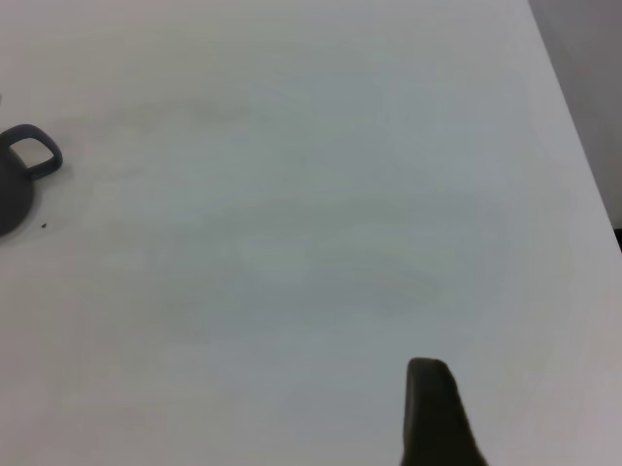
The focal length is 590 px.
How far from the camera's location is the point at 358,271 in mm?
530

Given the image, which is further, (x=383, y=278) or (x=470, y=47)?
(x=470, y=47)

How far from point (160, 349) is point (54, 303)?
10.4 cm

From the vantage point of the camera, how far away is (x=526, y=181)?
0.580m

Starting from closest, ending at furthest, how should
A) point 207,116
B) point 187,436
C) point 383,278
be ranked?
1. point 187,436
2. point 383,278
3. point 207,116

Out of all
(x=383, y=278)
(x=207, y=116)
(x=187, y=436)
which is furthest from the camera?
(x=207, y=116)

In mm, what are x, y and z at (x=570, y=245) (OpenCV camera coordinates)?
(242, 7, 546)

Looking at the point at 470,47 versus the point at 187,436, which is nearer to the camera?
the point at 187,436

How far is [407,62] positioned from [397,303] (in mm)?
290

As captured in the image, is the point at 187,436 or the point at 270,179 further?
the point at 270,179

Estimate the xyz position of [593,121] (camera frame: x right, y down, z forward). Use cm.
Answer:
(39.9, -16.2, 82.8)

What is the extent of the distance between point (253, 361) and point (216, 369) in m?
0.031

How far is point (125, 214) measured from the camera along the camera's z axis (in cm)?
55.7

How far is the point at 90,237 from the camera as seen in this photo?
1.786 feet

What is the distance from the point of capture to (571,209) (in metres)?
0.565

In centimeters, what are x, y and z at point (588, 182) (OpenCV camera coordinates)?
(27.5, -5.5, 58.0)

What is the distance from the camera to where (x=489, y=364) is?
1.608ft

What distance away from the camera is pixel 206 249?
0.539 meters

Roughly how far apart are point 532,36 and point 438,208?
265 mm

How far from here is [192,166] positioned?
584 mm

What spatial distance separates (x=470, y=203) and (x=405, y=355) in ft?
0.553

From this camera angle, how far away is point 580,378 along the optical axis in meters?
0.486

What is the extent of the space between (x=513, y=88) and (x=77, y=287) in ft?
1.585
